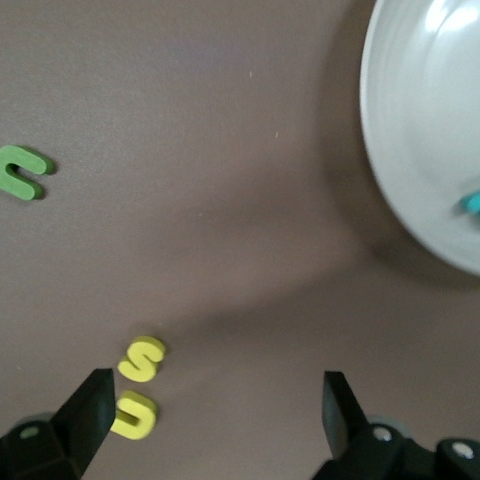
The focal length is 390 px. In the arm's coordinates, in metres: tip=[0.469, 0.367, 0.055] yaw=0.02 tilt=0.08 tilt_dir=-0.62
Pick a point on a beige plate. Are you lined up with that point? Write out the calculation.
Beige plate: at (445, 120)
Spot straight below the gripper: (220, 327)
Error right in the picture ≈ 0.122 m
Error up in the picture ≈ 0.114 m
Picture right, in the arm's axes = (cos(yaw), sin(yaw)) = (cos(0.02), sin(0.02)) = (1.000, 0.020)
Picture up, in the arm's axes = (-sin(yaw), cos(yaw)) = (-0.020, 1.000)
Move = error right × picture right + error up × picture up = 0.122 × (1.000, 0.020) + 0.114 × (-0.020, 1.000) = (0.120, 0.116) m
Goal = tip + move = (0.469, 0.367) + (0.120, 0.116) = (0.589, 0.483) m
Length of the move = √(0.120² + 0.116²) = 0.167 m
Lined up (within 0.02 m)? 0.167 ≥ 0.02, so no
